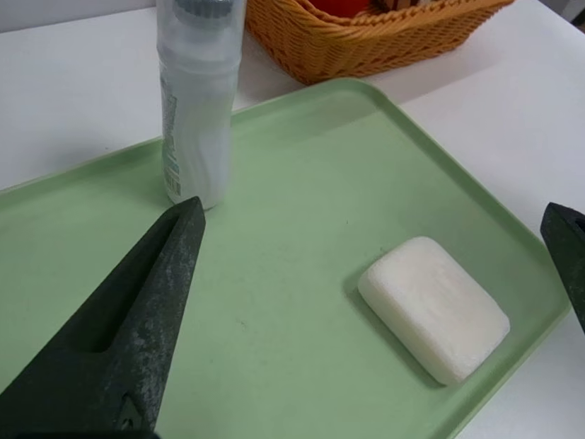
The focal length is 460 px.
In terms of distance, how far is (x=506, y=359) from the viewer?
283 millimetres

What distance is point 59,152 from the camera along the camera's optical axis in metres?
0.33

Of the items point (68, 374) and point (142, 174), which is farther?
point (142, 174)

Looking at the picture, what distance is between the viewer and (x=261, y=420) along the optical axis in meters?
0.24

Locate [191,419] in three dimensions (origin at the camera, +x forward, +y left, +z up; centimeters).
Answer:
(23.7, 5.1, -10.2)

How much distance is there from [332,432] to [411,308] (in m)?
0.08

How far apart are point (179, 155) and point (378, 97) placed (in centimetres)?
21.4

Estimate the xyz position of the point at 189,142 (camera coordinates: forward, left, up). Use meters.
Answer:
(0.261, 0.056, 0.043)

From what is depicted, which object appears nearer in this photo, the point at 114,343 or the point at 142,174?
the point at 114,343

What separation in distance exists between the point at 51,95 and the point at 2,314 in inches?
7.06

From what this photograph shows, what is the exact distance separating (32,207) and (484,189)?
1.063 feet

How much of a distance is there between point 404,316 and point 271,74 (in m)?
0.26

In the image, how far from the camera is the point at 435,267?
0.28 meters

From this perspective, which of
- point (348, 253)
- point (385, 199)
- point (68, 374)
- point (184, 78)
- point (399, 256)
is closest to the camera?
point (68, 374)

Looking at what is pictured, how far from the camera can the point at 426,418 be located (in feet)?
0.83

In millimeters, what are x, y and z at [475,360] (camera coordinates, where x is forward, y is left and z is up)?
(251, -105, -81)

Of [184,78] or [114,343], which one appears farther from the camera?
[184,78]

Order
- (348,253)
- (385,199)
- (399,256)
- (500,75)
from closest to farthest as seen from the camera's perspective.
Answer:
(399,256) < (348,253) < (385,199) < (500,75)

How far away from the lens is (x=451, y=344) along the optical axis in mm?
254

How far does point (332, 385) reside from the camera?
257 mm

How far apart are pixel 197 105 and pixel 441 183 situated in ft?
0.72

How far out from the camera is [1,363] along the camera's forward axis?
0.24 meters

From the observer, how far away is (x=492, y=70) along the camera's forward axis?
0.50 m
